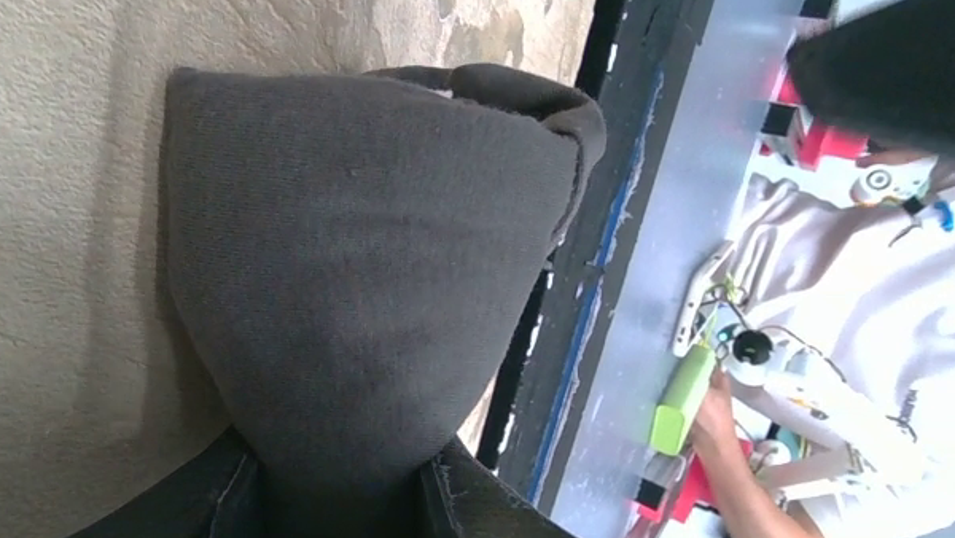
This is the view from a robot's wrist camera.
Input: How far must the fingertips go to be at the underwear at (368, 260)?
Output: 2.3 inches
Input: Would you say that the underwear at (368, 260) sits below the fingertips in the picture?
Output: no
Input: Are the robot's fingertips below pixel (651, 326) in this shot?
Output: yes
